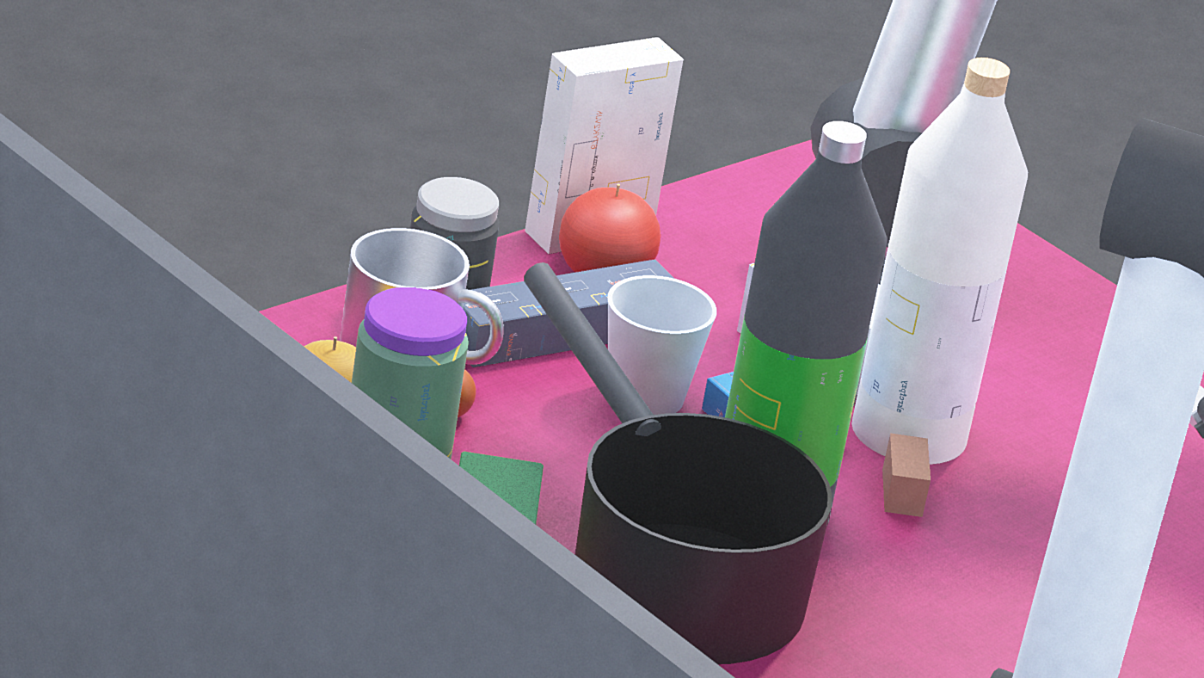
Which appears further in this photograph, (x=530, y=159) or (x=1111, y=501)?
(x=530, y=159)

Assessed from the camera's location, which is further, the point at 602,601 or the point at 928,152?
the point at 928,152

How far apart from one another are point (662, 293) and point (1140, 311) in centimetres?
72.0

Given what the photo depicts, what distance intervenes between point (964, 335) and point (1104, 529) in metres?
0.555

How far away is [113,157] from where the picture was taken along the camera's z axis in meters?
4.433

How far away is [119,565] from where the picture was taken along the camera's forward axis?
2.470 metres

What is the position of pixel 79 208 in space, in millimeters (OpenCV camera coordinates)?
(-319, -80, 2399)

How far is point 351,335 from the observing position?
290.7cm

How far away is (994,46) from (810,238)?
2359 mm

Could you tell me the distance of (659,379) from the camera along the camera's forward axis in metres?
2.904

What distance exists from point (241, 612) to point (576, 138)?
2.569 ft

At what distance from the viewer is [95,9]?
473.5 centimetres

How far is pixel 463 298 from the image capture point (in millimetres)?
2894

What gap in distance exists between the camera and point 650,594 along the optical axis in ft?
8.678

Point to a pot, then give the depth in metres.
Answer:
(695, 505), 2.794 metres

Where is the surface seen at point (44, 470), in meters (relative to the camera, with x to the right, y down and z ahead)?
(-0.356, 0.084, 2.509)

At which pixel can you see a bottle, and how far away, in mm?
[944,272], 2841 mm

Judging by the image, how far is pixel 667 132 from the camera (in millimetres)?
3111

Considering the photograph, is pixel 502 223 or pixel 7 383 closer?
pixel 7 383
